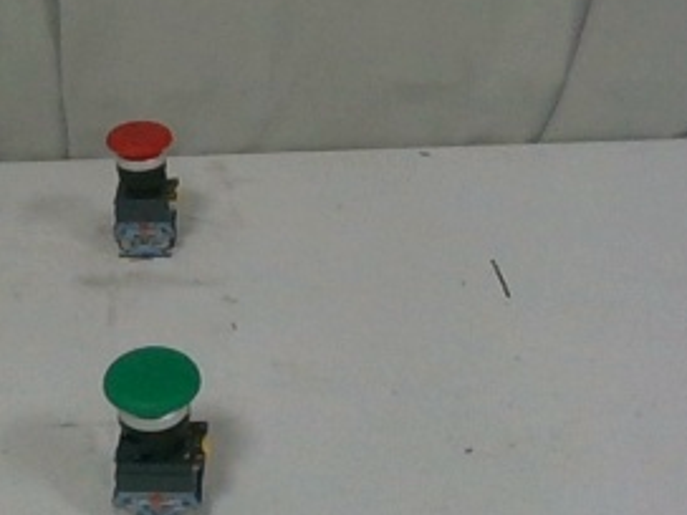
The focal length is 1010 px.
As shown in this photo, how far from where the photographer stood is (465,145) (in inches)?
29.24

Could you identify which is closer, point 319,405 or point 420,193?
point 319,405

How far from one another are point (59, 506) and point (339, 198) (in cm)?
30.6

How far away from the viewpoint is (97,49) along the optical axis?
2.105ft

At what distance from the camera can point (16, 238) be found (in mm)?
615

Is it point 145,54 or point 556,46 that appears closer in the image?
point 145,54

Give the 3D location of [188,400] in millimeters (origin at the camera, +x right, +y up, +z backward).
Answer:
(-61, -55, -389)

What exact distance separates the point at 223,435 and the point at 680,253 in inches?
12.41

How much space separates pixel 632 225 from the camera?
26.17 inches

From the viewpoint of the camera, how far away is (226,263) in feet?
1.983

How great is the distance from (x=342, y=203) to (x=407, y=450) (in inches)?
8.91

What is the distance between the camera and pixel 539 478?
0.475 meters

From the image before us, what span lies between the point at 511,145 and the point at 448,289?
7.58 inches

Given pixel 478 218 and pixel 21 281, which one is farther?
pixel 478 218

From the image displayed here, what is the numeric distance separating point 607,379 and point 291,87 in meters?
0.286

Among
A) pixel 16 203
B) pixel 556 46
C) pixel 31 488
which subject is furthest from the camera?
pixel 556 46

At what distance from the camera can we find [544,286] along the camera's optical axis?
23.75 inches

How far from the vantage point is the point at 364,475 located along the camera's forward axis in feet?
1.534

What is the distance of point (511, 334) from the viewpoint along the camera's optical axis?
0.562 metres

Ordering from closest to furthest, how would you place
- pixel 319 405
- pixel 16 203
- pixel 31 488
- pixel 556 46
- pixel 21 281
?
1. pixel 31 488
2. pixel 319 405
3. pixel 21 281
4. pixel 16 203
5. pixel 556 46

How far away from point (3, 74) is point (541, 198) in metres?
0.367

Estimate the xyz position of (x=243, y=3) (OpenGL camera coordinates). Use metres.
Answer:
(-0.064, 0.163, -0.636)

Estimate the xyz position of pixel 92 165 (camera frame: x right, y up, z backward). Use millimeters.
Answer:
(-178, 65, -697)
